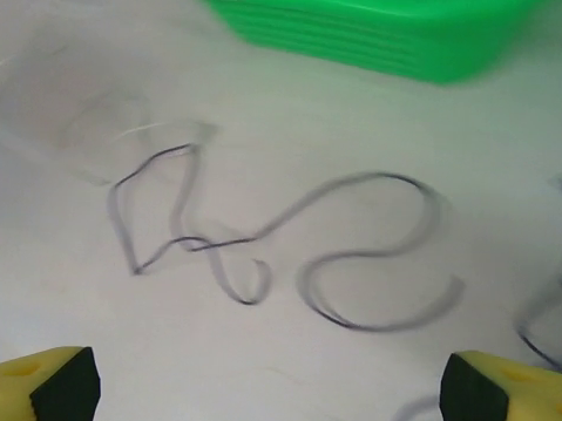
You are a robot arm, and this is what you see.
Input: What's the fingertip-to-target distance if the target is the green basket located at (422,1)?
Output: Distance from the fingertips to the green basket: 16.8 cm.
